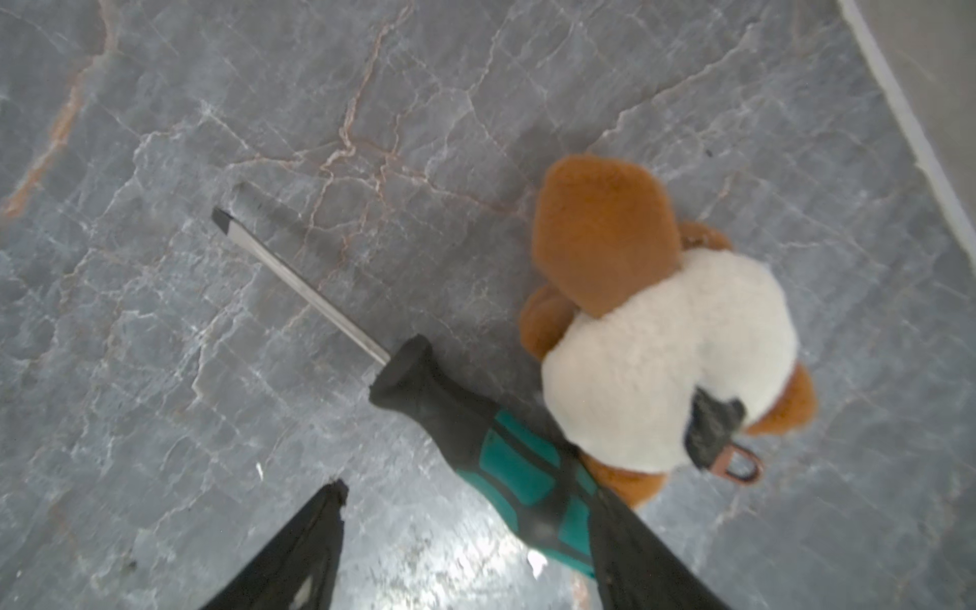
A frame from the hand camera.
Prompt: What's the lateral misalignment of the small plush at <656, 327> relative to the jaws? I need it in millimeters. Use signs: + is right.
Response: 48

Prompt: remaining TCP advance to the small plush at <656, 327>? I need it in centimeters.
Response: 1.8

